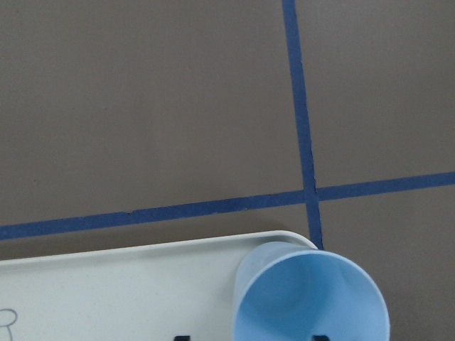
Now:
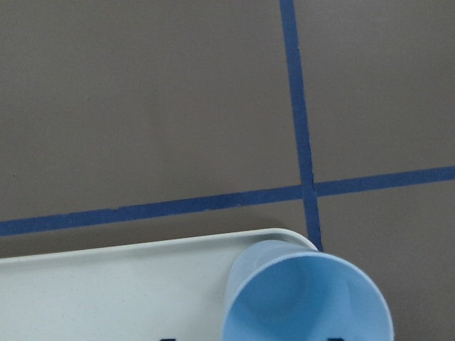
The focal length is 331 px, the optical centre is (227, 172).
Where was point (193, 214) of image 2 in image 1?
[202, 217]
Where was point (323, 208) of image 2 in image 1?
[324, 212]
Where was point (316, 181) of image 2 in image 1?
[317, 186]
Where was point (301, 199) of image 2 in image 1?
[304, 204]
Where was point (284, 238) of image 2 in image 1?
[288, 239]
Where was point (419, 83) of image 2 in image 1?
[414, 95]
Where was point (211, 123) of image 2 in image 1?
[219, 131]
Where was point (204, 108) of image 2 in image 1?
[213, 117]
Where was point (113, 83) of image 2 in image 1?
[128, 94]
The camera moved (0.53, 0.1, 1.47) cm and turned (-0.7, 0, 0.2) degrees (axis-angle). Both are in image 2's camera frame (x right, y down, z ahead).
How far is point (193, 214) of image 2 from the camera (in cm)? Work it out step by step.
In image 1: (202, 217)
Lens distortion: small
Without the rotation = (202, 217) rotated by (0.7, 0, -0.2) degrees = (202, 213)
Disparity in x = 202 − 193 = 9 px, too small to triangulate
Depth ≈ 22.4 cm
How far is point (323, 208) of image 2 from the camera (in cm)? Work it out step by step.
In image 1: (324, 212)
Lens distortion: small
Without the rotation = (324, 212) rotated by (0.7, 0, -0.2) degrees = (324, 208)
Disparity in x = 324 − 323 = 1 px, too small to triangulate
Depth ≈ 22.9 cm
